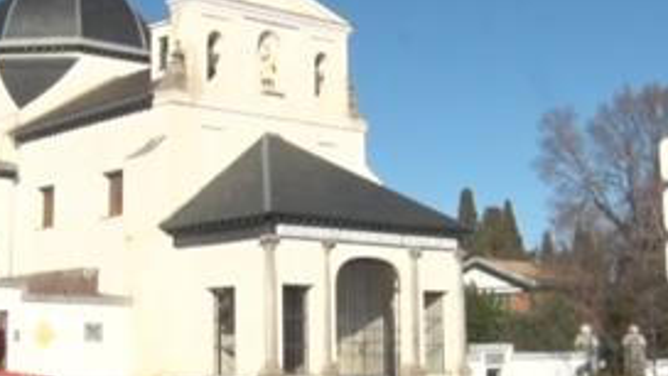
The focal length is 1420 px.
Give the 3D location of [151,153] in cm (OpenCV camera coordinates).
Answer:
(-495, -92, 3816)

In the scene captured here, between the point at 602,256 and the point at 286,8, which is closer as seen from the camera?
the point at 286,8

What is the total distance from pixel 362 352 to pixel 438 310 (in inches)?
93.8

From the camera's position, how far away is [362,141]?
141 ft

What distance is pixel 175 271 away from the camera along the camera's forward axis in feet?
123

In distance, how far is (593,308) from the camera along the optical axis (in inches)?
2197

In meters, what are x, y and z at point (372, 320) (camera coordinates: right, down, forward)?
(1.03, 3.67, 39.93)

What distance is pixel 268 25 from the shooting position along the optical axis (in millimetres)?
40785

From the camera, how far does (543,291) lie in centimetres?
6448

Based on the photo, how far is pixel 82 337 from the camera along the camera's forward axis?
1412 inches

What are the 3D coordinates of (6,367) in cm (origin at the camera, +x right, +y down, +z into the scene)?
(-775, 426, 3320)

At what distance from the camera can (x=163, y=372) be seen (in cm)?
3712

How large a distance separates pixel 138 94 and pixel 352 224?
7.47 m

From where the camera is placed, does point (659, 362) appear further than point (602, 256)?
No

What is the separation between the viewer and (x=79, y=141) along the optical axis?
41289 mm

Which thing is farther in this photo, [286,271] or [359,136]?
[359,136]

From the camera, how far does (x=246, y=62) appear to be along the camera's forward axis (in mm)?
40088

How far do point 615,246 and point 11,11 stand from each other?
24.8 meters

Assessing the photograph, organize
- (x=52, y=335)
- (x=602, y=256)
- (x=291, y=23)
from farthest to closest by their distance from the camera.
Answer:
(x=602, y=256) → (x=291, y=23) → (x=52, y=335)

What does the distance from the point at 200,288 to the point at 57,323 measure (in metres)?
3.90

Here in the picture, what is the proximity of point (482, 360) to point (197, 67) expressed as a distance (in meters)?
11.5

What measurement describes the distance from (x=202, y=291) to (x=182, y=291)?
65 centimetres

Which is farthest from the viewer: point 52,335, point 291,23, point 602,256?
point 602,256
